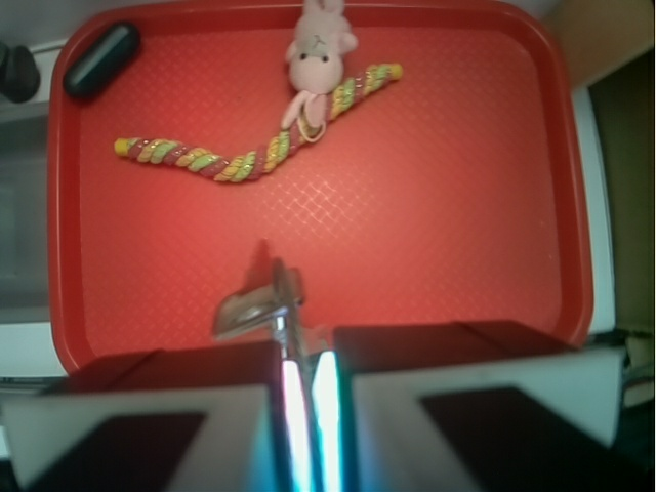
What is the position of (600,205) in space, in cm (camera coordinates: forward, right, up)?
(26.2, 23.9, 3.8)

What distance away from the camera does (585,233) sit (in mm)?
242

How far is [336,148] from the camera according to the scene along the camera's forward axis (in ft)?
0.821

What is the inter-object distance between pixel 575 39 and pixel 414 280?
0.226 meters

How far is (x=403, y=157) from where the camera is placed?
0.252 m

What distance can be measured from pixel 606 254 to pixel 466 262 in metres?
0.129

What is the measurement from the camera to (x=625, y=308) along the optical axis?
0.838 feet

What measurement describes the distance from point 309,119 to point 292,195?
0.054 metres

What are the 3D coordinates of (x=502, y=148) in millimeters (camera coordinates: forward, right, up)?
(255, 148, 80)

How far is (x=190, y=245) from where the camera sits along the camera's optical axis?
0.245 meters

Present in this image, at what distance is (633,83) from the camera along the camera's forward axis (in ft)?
0.742

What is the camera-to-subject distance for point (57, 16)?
0.237 metres

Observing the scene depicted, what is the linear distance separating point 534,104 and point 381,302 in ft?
0.659

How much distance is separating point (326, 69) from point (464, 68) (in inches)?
4.63

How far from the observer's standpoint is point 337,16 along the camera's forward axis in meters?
0.226

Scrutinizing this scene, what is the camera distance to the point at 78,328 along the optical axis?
23.7 cm

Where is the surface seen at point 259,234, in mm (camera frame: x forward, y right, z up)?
(247, -38, 12)

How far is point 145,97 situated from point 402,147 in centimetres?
19.7
